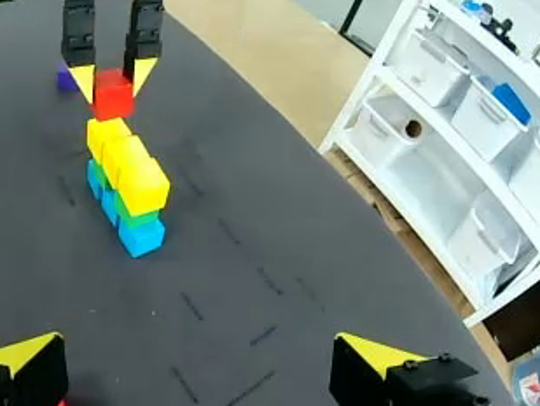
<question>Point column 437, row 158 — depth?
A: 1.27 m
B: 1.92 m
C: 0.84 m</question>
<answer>B</answer>
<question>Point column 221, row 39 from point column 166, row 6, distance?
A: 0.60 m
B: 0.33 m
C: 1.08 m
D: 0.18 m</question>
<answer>A</answer>
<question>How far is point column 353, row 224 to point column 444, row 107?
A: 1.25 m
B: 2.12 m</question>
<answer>A</answer>
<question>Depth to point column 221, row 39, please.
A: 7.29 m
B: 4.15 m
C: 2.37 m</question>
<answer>C</answer>
